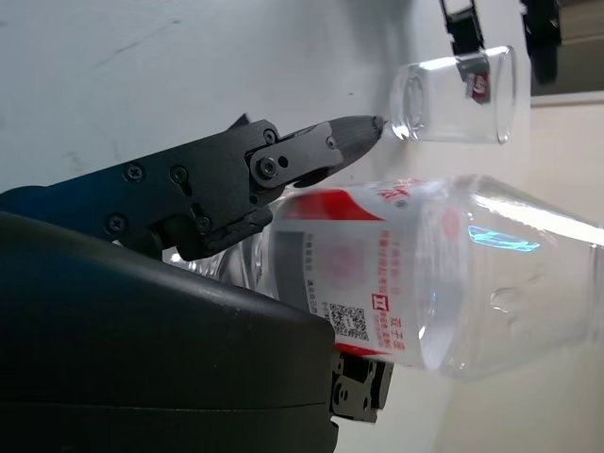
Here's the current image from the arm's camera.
distance camera the spot at pixel [565, 139]
Reply in plain English.
The spot at pixel [565, 139] is at a depth of 28.6in.
Is it the case that the spot at pixel [427, 129] is closer to the camera than the spot at pixel [430, 153]? Return a boolean.
true
Calculate the distance from the spot at pixel [110, 116] to the spot at pixel [427, 129]. Reply in plain English.
Measured in 3D, the distance from the spot at pixel [110, 116] to the spot at pixel [427, 129] is 8.6in.
At what distance from the camera does the spot at pixel [110, 116] appear? Reply in plain English.
Looking through the camera, the spot at pixel [110, 116] is about 5.3in away.
Between the spot at pixel [203, 53] and the spot at pixel [420, 125], how much farther out is the latter? Reply in plain English.
With the spot at pixel [203, 53] set to zero depth, the spot at pixel [420, 125] sits at 4.8in.
